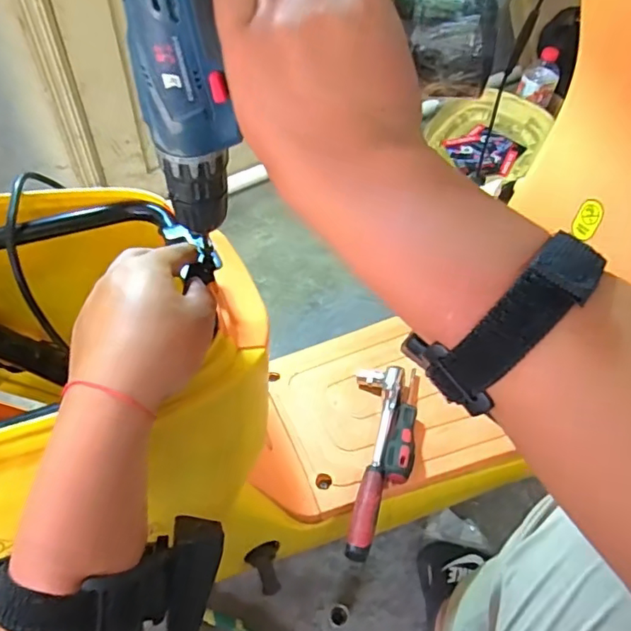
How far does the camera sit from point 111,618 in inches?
10.84

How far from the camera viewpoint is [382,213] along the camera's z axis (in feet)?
0.761

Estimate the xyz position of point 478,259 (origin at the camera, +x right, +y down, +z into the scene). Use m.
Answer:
(0.062, -0.021, 0.208)

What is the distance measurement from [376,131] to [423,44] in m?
0.060

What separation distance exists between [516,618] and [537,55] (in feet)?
4.850

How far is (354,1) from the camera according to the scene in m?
0.238

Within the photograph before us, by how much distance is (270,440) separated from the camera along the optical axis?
616 mm

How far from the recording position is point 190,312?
0.332 meters

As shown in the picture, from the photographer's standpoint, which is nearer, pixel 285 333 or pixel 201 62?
pixel 201 62

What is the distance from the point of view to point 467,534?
0.835m

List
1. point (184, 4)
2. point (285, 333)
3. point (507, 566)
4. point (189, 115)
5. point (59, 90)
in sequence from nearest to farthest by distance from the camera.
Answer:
1. point (184, 4)
2. point (189, 115)
3. point (507, 566)
4. point (59, 90)
5. point (285, 333)

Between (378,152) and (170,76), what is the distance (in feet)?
0.434

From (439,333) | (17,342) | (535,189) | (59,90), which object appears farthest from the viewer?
(59,90)

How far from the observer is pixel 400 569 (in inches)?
32.56

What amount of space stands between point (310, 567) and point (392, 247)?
2.432ft

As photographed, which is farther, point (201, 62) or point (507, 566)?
point (507, 566)

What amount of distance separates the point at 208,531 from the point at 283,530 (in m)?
0.295

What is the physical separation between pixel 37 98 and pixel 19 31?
113 mm

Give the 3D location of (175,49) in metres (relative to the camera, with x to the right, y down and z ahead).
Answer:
(-0.072, -0.137, 0.281)

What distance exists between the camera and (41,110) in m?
0.971

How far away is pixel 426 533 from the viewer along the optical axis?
85.0 centimetres

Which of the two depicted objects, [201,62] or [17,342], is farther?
[17,342]

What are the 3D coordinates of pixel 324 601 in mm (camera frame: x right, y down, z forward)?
(13, 426, 813)
